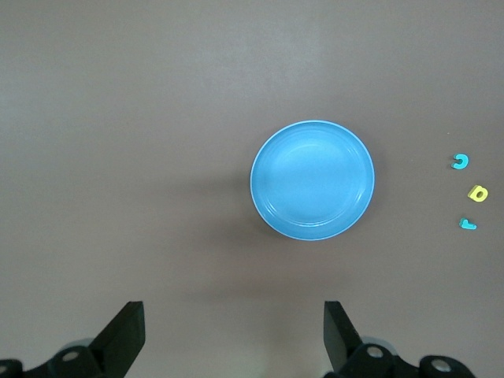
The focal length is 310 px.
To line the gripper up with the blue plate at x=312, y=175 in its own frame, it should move 10.5 cm to the right and 6.0 cm up.
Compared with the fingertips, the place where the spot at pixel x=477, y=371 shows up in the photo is lower.
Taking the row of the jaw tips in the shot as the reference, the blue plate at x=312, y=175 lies above it.
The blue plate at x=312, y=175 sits 36.7 cm from the gripper's fingertips.
